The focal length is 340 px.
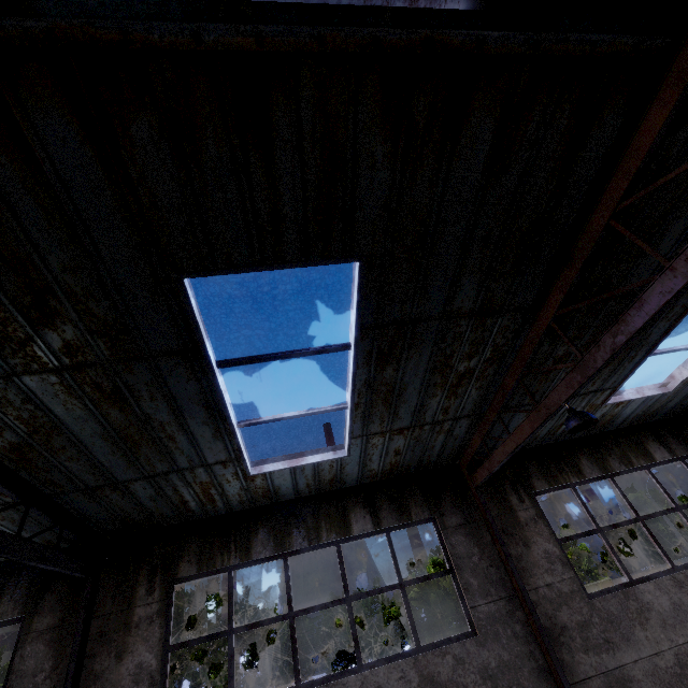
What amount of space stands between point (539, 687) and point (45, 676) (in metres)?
8.38

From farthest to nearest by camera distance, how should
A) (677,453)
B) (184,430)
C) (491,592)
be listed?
(677,453) → (491,592) → (184,430)

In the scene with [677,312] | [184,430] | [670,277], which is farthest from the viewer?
[677,312]

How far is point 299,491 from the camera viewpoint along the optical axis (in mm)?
7594

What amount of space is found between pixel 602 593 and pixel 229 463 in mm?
7863

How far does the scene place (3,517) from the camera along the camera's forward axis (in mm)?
5742

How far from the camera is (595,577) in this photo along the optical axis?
35.3 m

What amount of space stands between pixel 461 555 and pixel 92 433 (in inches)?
283

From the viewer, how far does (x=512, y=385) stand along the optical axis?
6.09m

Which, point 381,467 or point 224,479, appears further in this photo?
point 381,467

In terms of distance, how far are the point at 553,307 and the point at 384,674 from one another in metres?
6.75

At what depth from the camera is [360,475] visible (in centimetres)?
773

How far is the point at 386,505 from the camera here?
776 cm

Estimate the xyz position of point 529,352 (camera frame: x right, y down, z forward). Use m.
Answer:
(2.99, 0.13, 5.55)

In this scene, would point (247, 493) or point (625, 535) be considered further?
point (625, 535)

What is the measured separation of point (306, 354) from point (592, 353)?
3.74 meters

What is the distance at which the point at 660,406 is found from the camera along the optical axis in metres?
8.95

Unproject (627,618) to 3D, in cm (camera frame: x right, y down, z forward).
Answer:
(547, 531, 665)

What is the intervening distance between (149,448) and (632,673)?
9247 mm

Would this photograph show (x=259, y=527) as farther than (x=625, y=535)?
No

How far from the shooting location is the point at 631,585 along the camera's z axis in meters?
7.06

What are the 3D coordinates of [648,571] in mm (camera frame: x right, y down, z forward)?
(25928, 19343, 29266)

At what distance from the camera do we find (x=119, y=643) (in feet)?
19.9
